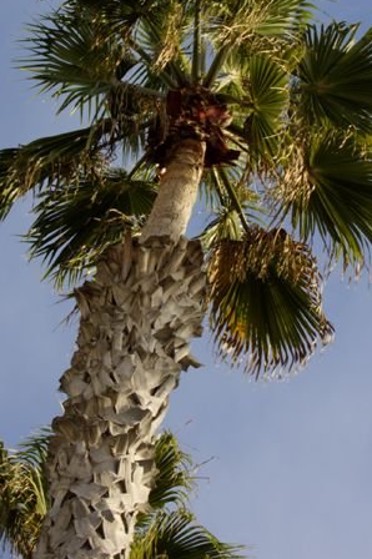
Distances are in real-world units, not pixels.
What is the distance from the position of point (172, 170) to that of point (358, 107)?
1.74 metres

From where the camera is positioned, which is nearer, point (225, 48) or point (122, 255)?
point (122, 255)

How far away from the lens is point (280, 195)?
8.07 metres

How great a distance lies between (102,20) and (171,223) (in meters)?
1.91

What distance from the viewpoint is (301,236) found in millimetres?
8786

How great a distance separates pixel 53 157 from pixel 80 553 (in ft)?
12.0

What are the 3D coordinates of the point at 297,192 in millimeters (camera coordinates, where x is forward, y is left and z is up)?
(8105, -778, 604)

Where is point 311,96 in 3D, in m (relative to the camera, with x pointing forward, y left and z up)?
(8.52, -0.93, 1.35)

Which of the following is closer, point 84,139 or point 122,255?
point 122,255

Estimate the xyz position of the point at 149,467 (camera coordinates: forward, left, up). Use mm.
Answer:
(6205, 194, -978)

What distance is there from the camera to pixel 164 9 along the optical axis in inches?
328

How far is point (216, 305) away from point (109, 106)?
1.69 meters

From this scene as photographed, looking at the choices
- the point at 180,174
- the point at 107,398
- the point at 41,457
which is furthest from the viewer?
the point at 41,457

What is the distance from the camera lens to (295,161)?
8.07m

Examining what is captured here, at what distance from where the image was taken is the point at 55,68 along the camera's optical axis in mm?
8592

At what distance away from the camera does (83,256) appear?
9.22 m

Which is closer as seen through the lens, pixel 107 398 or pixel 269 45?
pixel 107 398

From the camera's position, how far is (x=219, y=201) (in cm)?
938

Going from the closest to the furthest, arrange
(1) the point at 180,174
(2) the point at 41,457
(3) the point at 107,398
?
(3) the point at 107,398 < (1) the point at 180,174 < (2) the point at 41,457

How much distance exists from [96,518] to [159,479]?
3300mm

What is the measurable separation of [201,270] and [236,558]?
2.88 meters

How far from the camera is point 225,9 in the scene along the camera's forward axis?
328 inches

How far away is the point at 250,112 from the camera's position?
838 cm
